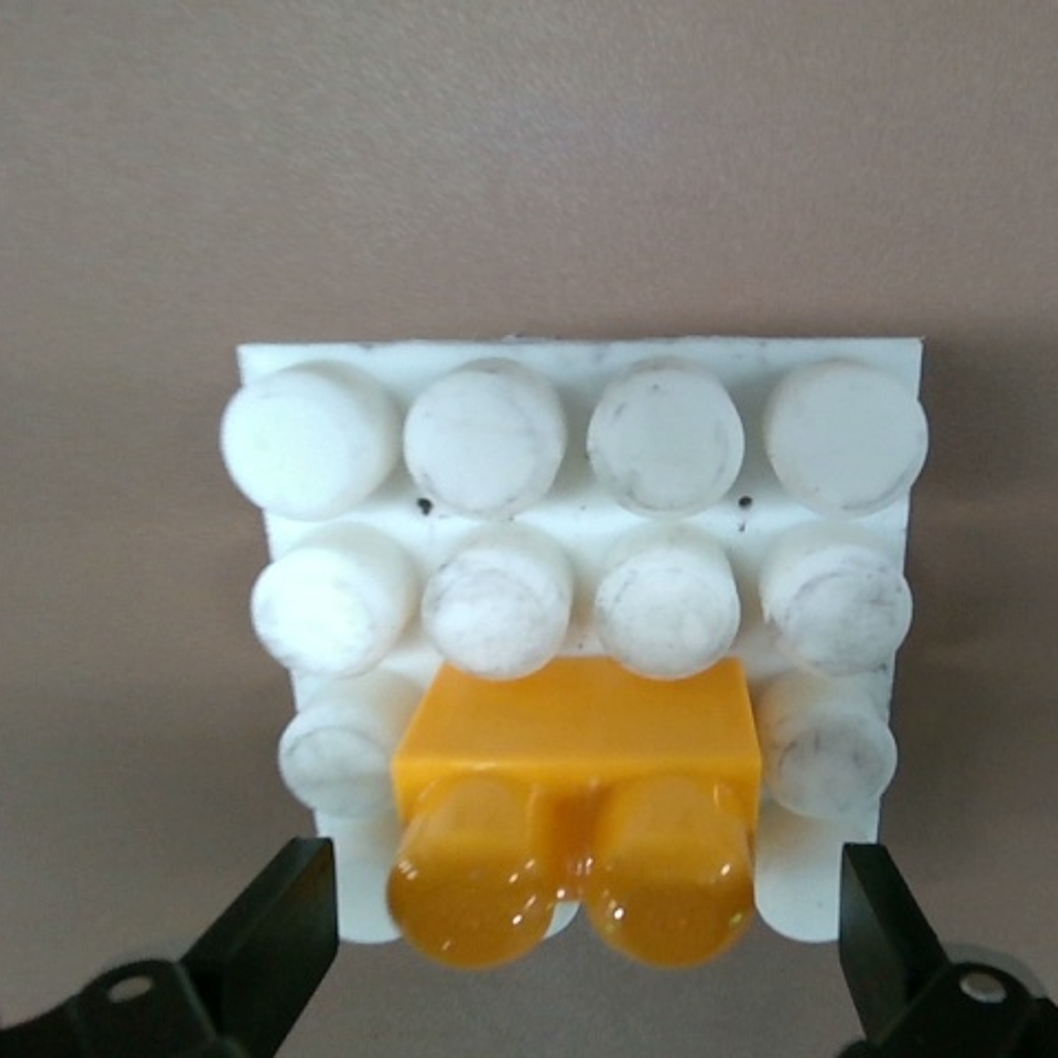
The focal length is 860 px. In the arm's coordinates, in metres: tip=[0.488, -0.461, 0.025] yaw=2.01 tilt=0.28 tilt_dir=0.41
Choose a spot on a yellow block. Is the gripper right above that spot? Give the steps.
Yellow block: at (578, 821)
Going straight down, the gripper lands at: (602, 750)
Error right in the picture ~ -0.001 m
Error up in the picture ~ 0.022 m, ignoring height (the point only appears below the landing spot because of the viewpoint)
Picture right, in the arm's axes = (cos(yaw), sin(yaw)) = (cos(2.01), sin(2.01)) = (-0.425, 0.905)
Picture up, in the arm's axes = (-sin(yaw), cos(yaw)) = (-0.905, -0.425)
Move = error right * picture right + error up * picture up = -0.001 * (-0.425, 0.905) + 0.022 * (-0.905, -0.425) = (-0.019, -0.010) m
Goal = tip + move = (0.488, -0.461) + (-0.019, -0.010) = (0.469, -0.471) m
Length of the move = sqrt((-0.019)**2 + (-0.010)**2) = 0.021 m
Lined up (within 0.02 m)? 0.021 >= 0.02, so no
